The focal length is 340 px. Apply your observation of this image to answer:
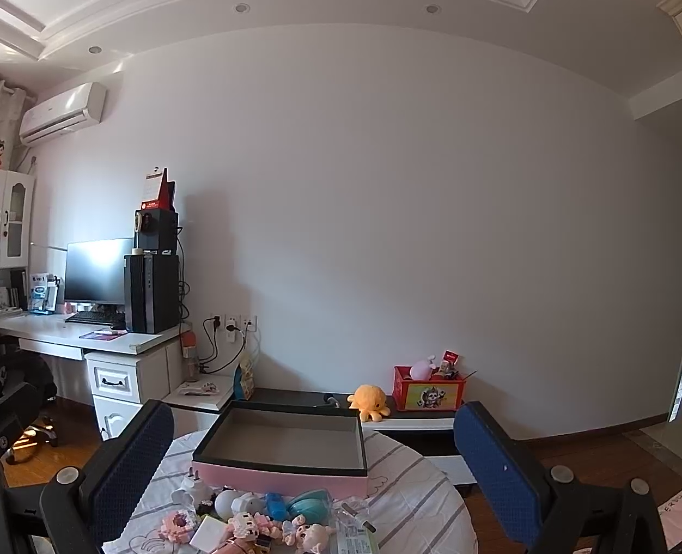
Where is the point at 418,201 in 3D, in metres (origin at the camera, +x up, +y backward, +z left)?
(0.393, -1.690, -0.403)

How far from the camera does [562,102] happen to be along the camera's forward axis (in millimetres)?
1691

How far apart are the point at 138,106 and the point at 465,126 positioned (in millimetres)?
1999

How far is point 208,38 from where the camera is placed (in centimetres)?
166.6

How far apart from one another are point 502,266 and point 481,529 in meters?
1.321

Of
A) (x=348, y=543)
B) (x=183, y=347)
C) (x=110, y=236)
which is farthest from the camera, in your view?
(x=110, y=236)

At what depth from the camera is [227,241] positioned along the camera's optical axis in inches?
65.92

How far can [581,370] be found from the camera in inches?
66.91

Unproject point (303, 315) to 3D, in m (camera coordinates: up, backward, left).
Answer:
(-0.192, -1.681, 0.188)

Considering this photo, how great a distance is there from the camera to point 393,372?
1.689 metres

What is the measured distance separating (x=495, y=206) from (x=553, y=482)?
1.876 m

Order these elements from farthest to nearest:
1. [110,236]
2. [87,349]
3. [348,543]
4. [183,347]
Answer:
1. [110,236]
2. [183,347]
3. [87,349]
4. [348,543]

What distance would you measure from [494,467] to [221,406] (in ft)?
4.861

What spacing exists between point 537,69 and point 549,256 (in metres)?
1.309

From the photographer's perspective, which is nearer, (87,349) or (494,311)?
(87,349)

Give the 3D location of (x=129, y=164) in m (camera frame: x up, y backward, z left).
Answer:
(0.725, -1.670, 1.261)

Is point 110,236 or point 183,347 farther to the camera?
point 110,236

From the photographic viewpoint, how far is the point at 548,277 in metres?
1.698

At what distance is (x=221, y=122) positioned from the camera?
167.6 centimetres

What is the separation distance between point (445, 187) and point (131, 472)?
5.968 ft

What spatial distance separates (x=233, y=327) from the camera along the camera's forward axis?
5.488 ft

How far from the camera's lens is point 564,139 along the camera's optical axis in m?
1.696

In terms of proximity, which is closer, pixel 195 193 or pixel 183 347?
pixel 183 347
